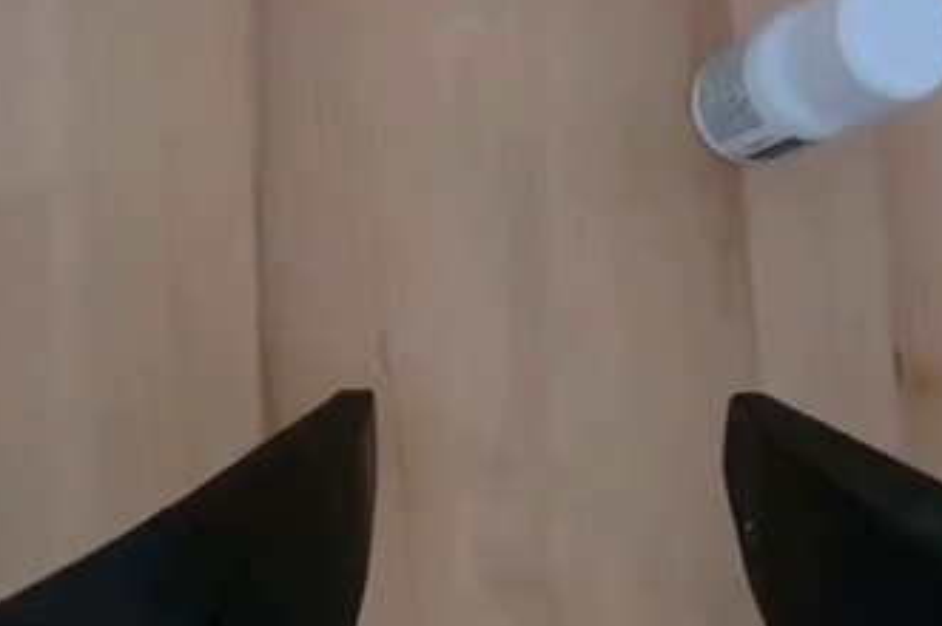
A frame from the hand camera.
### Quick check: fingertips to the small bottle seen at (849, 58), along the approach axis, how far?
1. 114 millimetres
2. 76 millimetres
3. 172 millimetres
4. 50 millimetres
1

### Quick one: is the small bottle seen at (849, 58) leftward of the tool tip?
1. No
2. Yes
1

